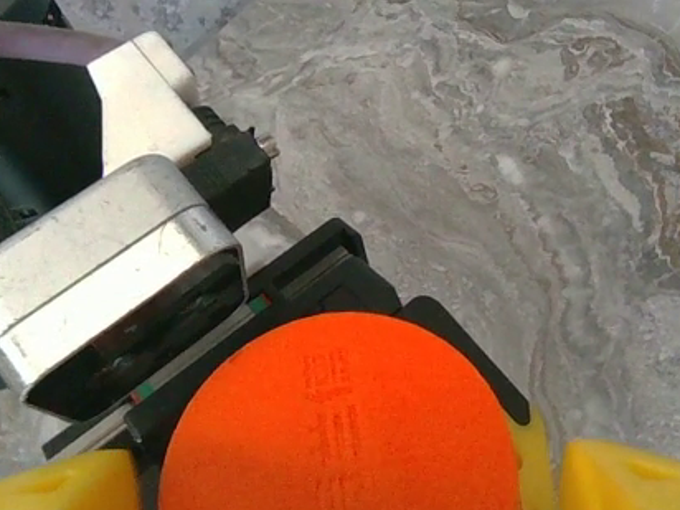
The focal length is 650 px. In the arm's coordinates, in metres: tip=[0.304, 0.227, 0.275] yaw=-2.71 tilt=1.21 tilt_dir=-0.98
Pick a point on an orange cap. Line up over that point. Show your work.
Orange cap: pixel (340, 486)
Spot straight below the gripper: (347, 475)
Gap right in the picture ~ 0.003 m
Gap up in the picture ~ -0.006 m
Picture right, in the arm's axes = (cos(yaw), sin(yaw)) = (cos(-2.71), sin(-2.71)) = (-0.908, -0.418)
Picture up, in the arm's axes = (-sin(yaw), cos(yaw)) = (0.418, -0.908)
Move = gap right * picture right + gap up * picture up = 0.003 * (-0.908, -0.418) + (-0.006) * (0.418, -0.908) = (-0.005, 0.004) m
Goal = tip + move = (0.304, 0.227) + (-0.005, 0.004) = (0.299, 0.231) m
Distance to move = sqrt((-0.005)**2 + 0.004**2) = 0.006 m
Already lined up (within 0.02 m)? 0.006 < 0.02, so yes
